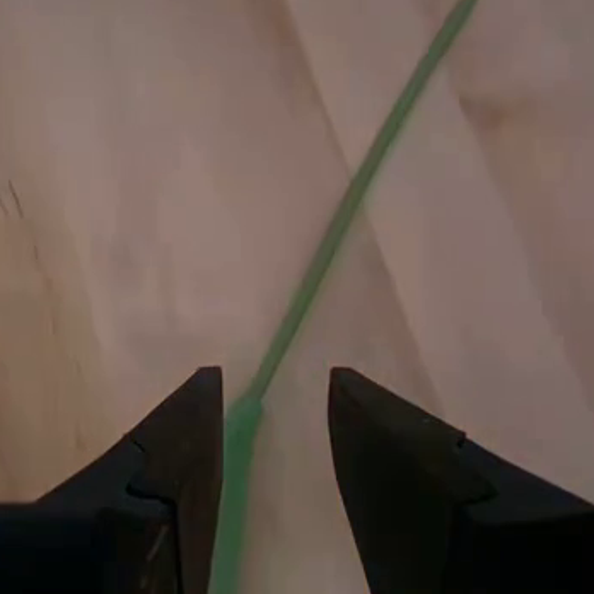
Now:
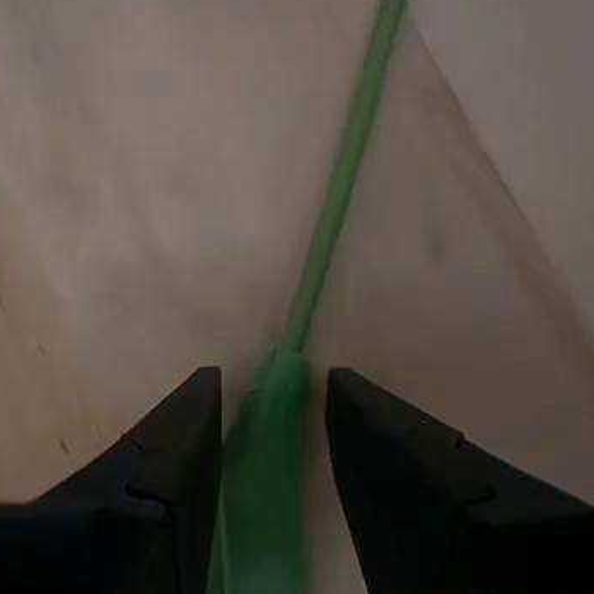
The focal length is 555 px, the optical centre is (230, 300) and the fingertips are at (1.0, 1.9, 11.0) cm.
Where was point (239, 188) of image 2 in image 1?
[237, 282]
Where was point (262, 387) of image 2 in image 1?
[229, 425]
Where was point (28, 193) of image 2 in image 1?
[92, 257]
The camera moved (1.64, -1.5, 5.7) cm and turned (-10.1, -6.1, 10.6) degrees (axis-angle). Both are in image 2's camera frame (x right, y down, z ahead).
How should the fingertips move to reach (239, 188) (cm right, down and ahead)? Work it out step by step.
Same point in image 1: (237, 282)
Lens distortion: small
Corrected for the turn = (237, 282) rotated by (10.1, 6.1, -10.6) degrees = (284, 176)
Disparity in x = 284 - 239 = 45 px
Pixels from centre = 284 - 230 = 54 px
Depth = (focal length × move right - pixels from centre × move ahead) / disparity = (555 × 1.64 - 54 × 5.7) / 45 = (910.2 - 307.8) / 45 = 602.4 / 45 = 13.4 cm
Right of the camera = (x - centre x) × depth / focal length = (239 - 230) × 13.4 / 555 = 0.2 cm
Down from the camera = (y - centre y) × depth / focal length = (188 - 300) × 13.4 / 555 = -2.7 cm
Offset = (right, down, depth) - fingertips = (0.2, -2.7, 13.4) - (1.0, 1.9, 11.0) = (-0.8, -4.6, 2.4) cm
Between the fingers? no
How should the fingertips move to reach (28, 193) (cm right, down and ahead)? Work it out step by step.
Same point in image 1: (92, 257)
Lens distortion: small
Corrected for the turn = (92, 257) rotated by (10.1, 6.1, -10.6) degrees = (136, 180)
Disparity in x = 136 - 28 = 108 px
Pixels from centre = 136 - 230 = -94 px
Depth = (focal length × move right - pixels from centre × move ahead) / disparity = (555 × 1.64 - (-94) × 5.7) / 108 = (910.2 - (-535.8)) / 108 = 1446 / 108 = 13.4 cm
Right of the camera = (x - centre x) × depth / focal length = (28 - 230) × 13.4 / 555 = -4.9 cm
Down from the camera = (y - centre y) × depth / focal length = (193 - 300) × 13.4 / 555 = -2.6 cm
Offset = (right, down, depth) - fingertips = (-4.9, -2.6, 13.4) - (1.0, 1.9, 11.0) = (-5.9, -4.5, 2.4) cm
Between the fingers? no
